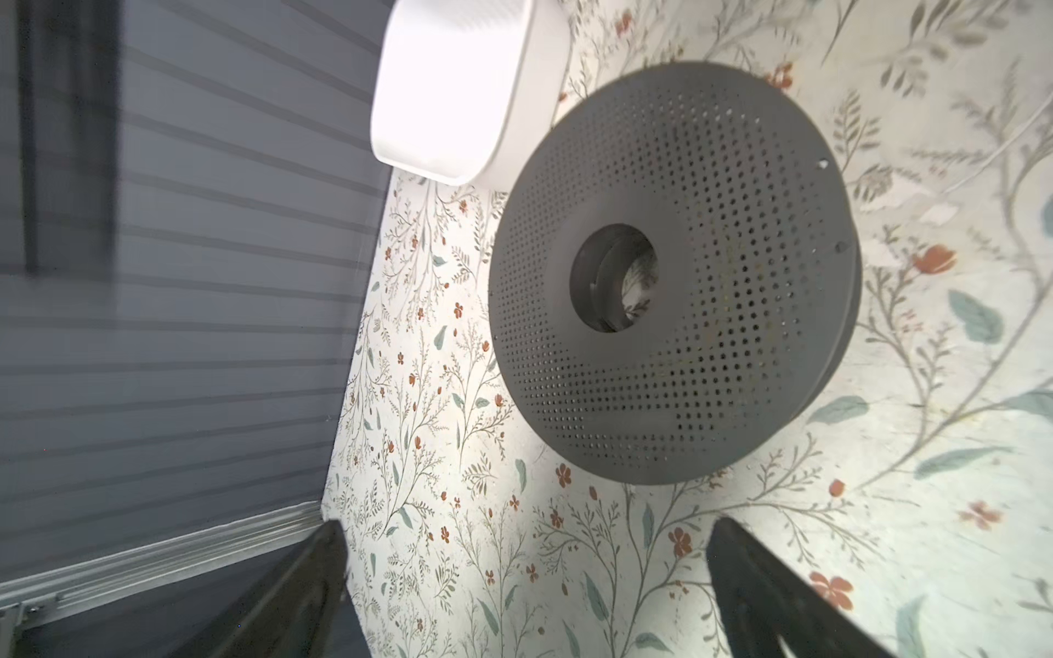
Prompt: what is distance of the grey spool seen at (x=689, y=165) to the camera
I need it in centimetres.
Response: 17.1

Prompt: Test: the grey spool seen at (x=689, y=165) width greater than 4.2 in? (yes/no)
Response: yes

